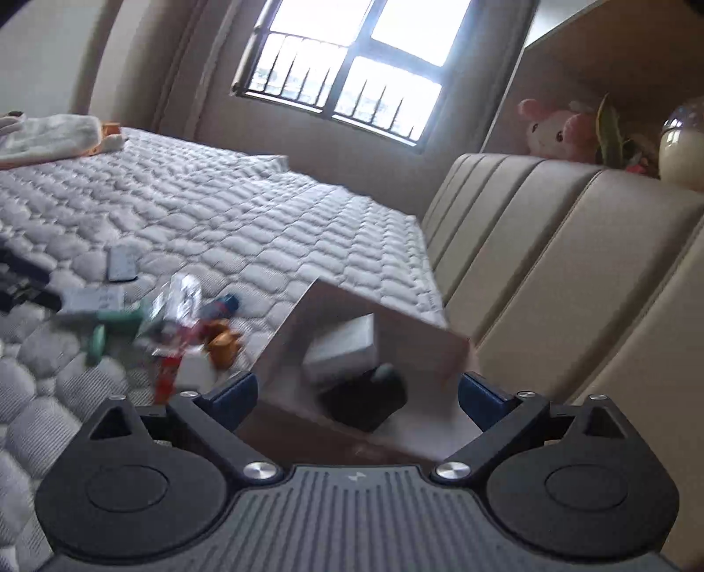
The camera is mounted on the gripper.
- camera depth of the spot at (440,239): 84.6 centimeters.
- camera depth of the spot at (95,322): 25.1 centimeters.
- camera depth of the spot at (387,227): 98.7 centimeters.
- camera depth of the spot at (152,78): 161.1 centimeters.
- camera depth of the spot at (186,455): 5.5 centimeters.
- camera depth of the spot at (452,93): 176.9 centimeters.
